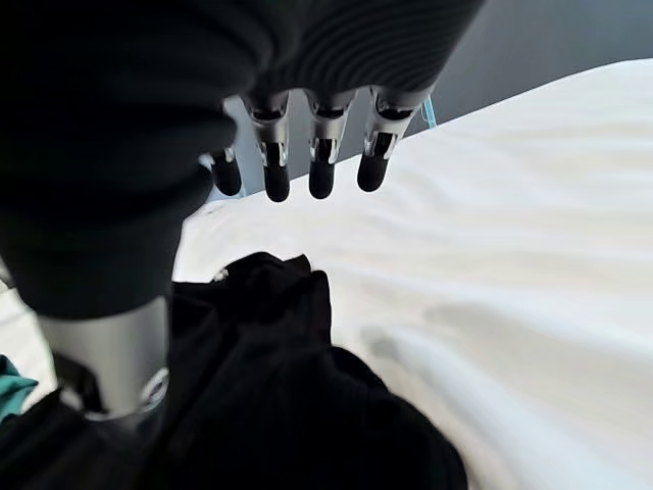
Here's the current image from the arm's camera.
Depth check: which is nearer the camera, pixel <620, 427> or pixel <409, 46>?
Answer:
pixel <409, 46>
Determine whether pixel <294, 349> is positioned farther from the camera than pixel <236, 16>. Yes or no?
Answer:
yes
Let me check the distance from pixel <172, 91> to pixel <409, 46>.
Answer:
56 millimetres
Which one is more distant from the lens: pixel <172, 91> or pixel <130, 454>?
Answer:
pixel <130, 454>
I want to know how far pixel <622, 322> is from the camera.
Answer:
168 millimetres
